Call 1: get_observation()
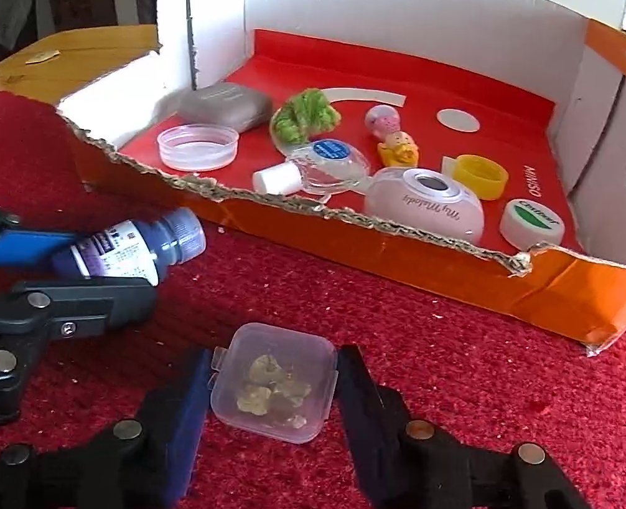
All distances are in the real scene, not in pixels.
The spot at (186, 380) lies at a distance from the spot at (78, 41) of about 55.1 centimeters.
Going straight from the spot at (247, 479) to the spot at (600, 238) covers 19.5 centimeters.
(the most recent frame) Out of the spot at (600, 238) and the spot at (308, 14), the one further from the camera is the spot at (308, 14).
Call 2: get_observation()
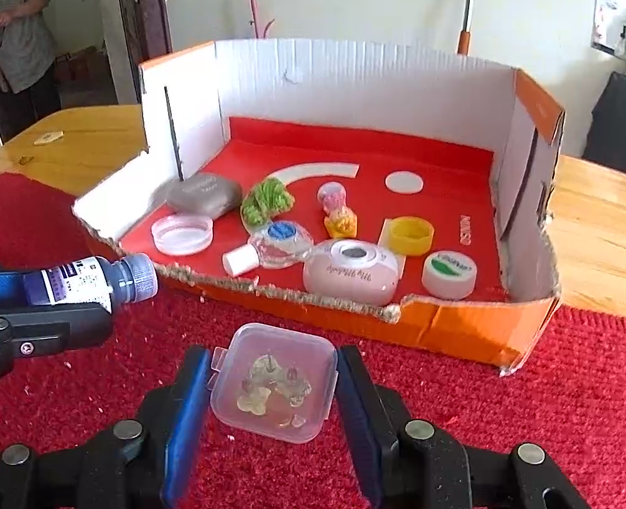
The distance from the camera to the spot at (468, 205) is 29.0 centimeters.
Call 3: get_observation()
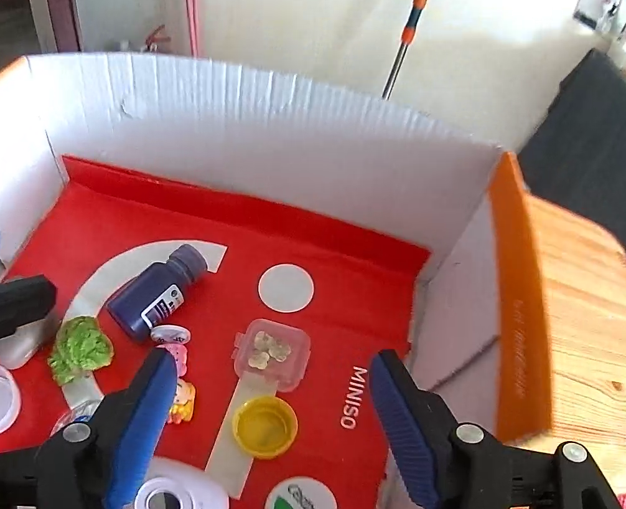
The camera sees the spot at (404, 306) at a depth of 22.7 centimeters.
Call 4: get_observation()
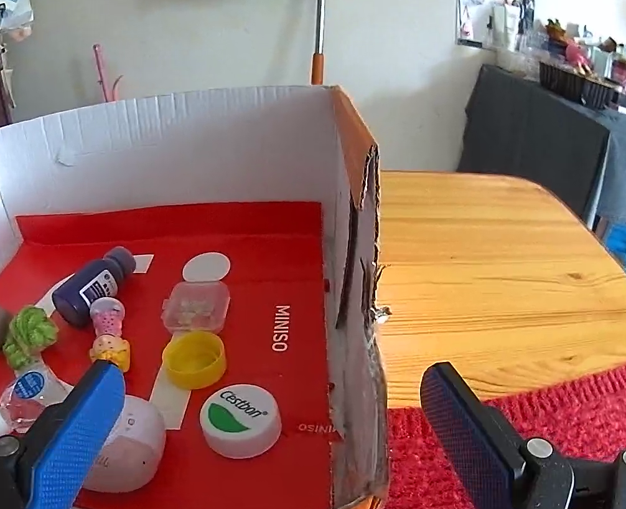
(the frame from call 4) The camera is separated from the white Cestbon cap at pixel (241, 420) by 13.5 centimeters.
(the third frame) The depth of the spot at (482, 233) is 17.1 centimeters.
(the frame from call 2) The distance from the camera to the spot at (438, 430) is 7.3 centimeters.
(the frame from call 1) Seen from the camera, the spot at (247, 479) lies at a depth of 9.8 centimeters.
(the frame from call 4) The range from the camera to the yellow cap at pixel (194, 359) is 17.4 centimeters.
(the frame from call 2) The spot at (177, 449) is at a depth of 6.8 centimeters.
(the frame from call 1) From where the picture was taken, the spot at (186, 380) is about 9.3 centimeters away.
